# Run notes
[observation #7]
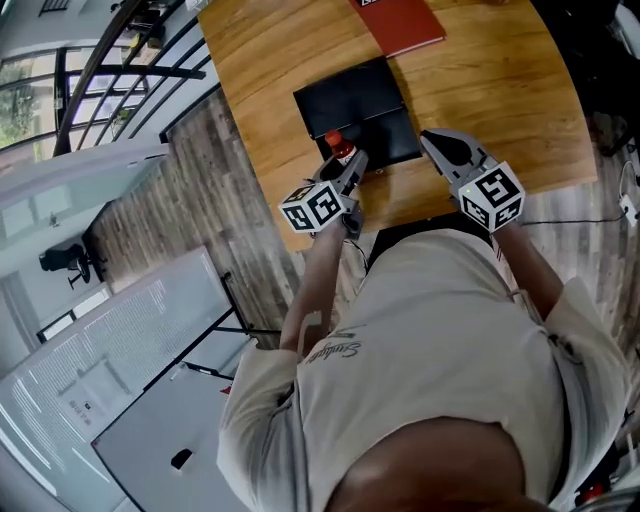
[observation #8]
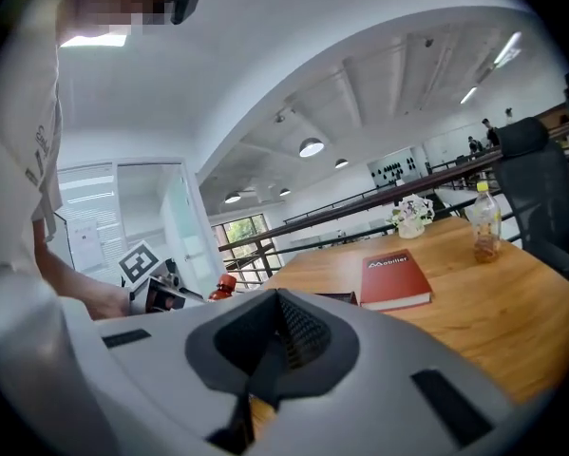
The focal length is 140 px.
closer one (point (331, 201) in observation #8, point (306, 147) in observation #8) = point (306, 147) in observation #8
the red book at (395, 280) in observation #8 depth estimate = 1.0 ft
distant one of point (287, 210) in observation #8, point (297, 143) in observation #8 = point (287, 210) in observation #8
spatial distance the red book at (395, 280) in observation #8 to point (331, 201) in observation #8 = 21.9 ft
